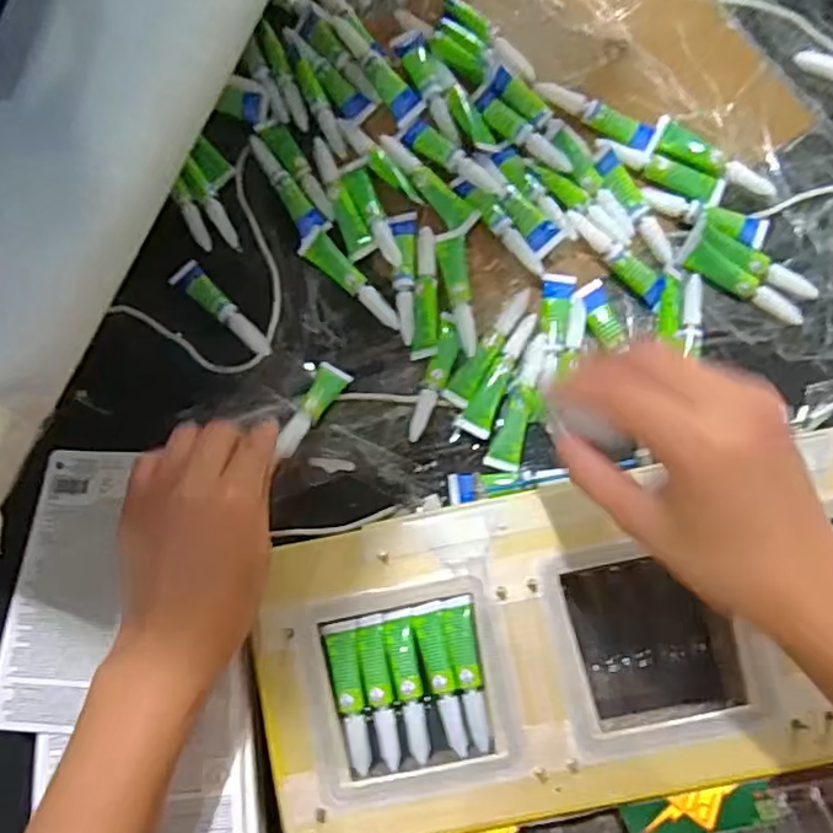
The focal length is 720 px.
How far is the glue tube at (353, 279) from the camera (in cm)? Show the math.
Endpoints: (310, 228), (397, 331)
Actual span ≈ 8.5 cm
Span in the image = √((397 - 310)² + (331 - 228)²) = 135 px
Distance = focal length · actual span / span in the image = 720 · 8.5 / 135 = 45.3 cm
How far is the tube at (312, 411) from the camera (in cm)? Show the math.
Endpoints: (338, 368), (276, 458)
Actual span ≈ 6.5 cm
Span in the image = √((338 - 276)² + (458 - 368)²) = 109 px
Distance = focal length · actual span / span in the image = 720 · 6.5 / 109 = 42.9 cm
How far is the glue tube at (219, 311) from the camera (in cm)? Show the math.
Endpoints: (179, 269), (267, 356)
Actual span ≈ 7.8 cm
Span in the image = √((267 - 179)² + (356 - 269)²) = 124 px
Distance = focal length · actual span / span in the image = 720 · 7.8 / 124 = 45.3 cm
